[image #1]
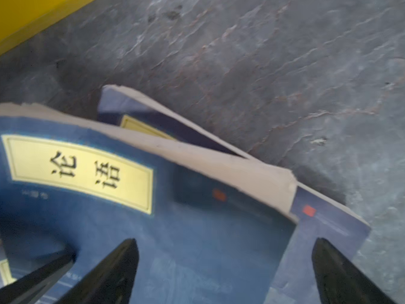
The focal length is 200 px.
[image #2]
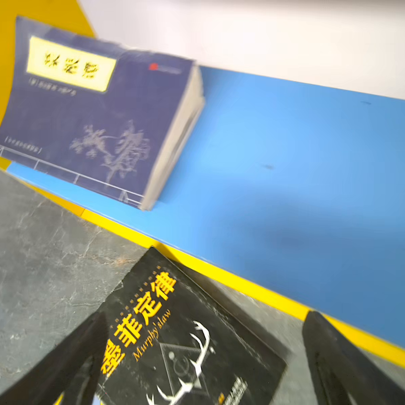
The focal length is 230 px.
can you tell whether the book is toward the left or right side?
left
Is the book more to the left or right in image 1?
left
